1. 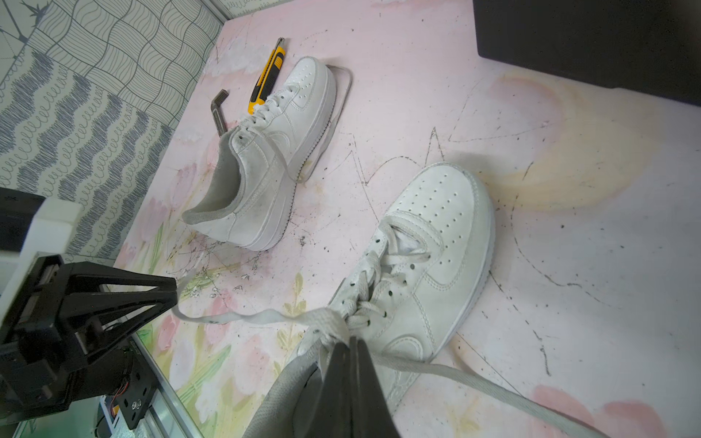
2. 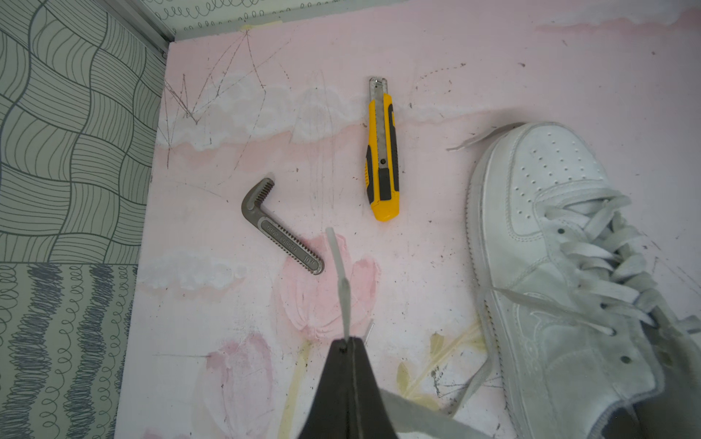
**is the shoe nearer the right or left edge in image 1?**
Left

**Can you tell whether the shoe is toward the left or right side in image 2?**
Right

